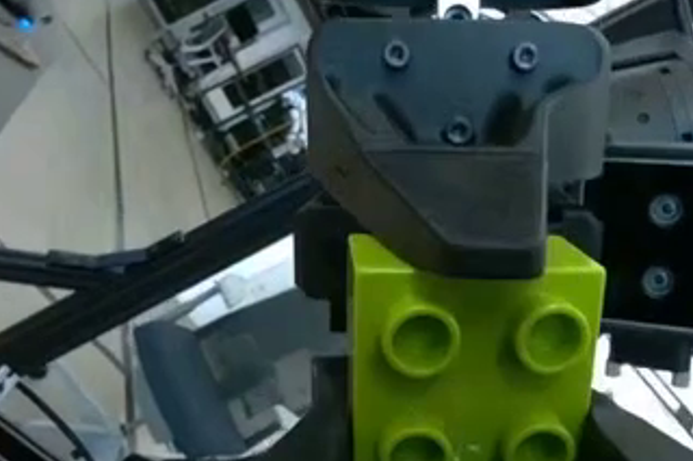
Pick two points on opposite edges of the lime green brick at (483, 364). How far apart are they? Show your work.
Actual size ≈ 3.0 cm
Opposite edges: (351, 364), (592, 364)
Size in pixels = 592 − 351 = 241 px
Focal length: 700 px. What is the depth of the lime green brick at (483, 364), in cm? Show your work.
Distance from the camera = focal length × actual size / size in pixels = 700 × 3.0 / 241 = 8.7 cm
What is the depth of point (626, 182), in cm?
17.4
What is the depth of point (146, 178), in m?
4.695
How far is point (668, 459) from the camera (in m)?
0.080
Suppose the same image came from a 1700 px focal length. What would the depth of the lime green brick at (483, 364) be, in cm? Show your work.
Distance from the camera = focal length × actual size / size in pixels = 1700 × 3.0 / 241 = 21.2 cm
